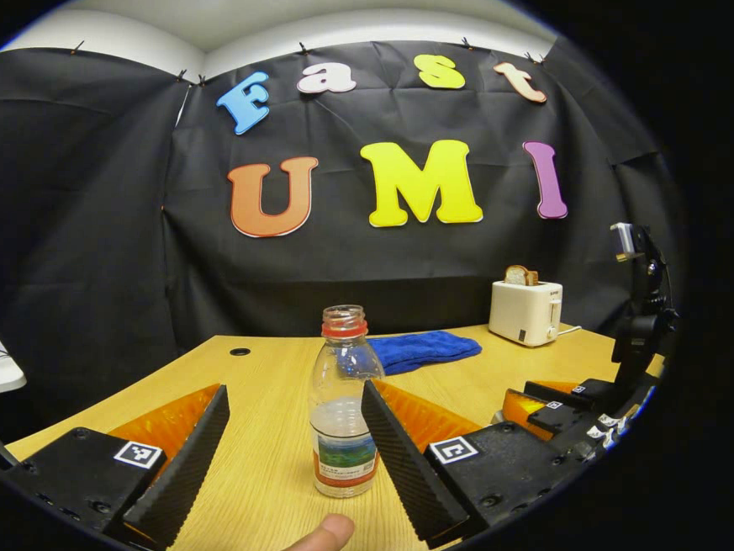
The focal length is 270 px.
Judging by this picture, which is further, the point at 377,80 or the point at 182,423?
the point at 377,80

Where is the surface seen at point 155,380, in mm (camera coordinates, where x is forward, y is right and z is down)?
(344, -374, 228)

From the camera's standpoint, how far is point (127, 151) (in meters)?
0.528

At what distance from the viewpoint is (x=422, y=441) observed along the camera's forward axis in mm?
88

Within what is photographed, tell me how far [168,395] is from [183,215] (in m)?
0.658

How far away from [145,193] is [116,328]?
1.662 feet

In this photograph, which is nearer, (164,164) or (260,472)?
(260,472)

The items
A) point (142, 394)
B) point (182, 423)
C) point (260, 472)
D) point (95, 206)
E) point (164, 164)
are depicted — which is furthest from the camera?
point (164, 164)

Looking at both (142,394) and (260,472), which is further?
(142,394)

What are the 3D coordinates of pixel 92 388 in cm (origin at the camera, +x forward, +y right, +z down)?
(38.5, -73.0, 37.7)

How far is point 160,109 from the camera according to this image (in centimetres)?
63.2

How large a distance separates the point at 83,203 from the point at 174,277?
0.414 meters

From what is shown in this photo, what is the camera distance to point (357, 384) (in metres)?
0.157

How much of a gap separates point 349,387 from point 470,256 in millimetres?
682

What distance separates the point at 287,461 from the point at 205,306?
68.1 cm

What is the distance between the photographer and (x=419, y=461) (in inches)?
2.84

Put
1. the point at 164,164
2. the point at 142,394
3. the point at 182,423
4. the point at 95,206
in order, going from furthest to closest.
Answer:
the point at 164,164 → the point at 95,206 → the point at 142,394 → the point at 182,423

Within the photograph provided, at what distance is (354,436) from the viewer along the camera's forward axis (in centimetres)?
15.4

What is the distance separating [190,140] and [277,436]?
1081 millimetres

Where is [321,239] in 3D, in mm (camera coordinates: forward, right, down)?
(729, -123, -114)

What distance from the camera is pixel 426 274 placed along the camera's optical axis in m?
0.734

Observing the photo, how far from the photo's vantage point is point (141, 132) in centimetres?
57.1

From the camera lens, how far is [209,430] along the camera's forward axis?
86 mm
